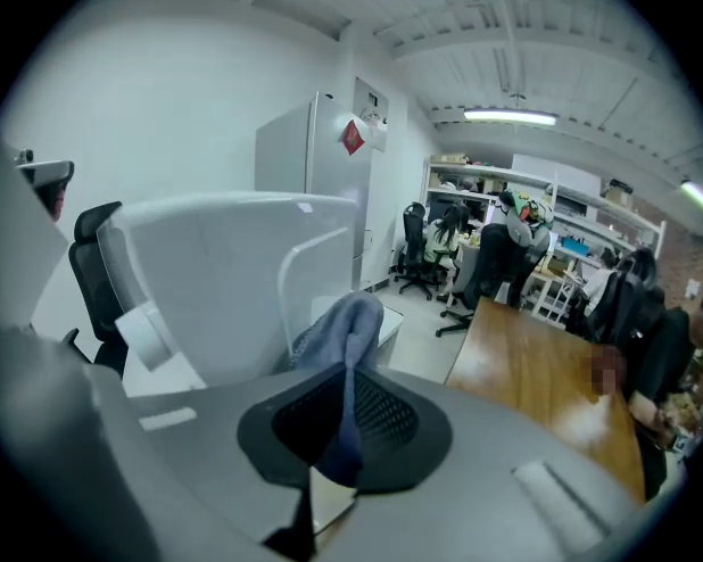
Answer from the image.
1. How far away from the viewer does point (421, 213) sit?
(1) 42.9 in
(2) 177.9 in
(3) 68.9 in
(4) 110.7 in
3
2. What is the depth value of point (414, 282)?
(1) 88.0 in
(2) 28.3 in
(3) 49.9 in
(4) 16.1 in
1
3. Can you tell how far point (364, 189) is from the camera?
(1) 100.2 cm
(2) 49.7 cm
1
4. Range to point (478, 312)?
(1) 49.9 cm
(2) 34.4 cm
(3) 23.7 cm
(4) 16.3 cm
1
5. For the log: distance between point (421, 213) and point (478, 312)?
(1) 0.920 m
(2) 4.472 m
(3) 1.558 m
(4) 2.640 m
3
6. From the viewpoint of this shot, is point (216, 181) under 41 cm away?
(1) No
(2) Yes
1
